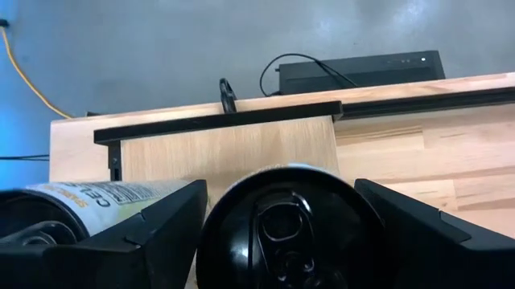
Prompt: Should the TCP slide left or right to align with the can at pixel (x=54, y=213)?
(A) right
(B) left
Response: B

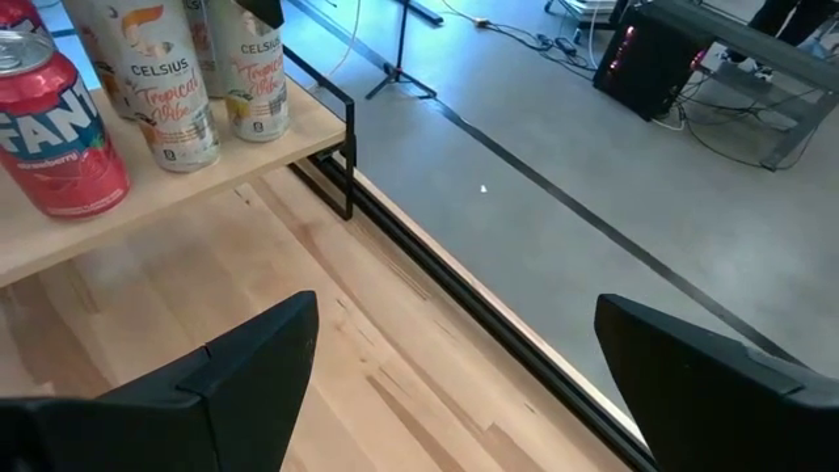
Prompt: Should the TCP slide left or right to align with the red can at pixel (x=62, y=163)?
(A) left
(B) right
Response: A

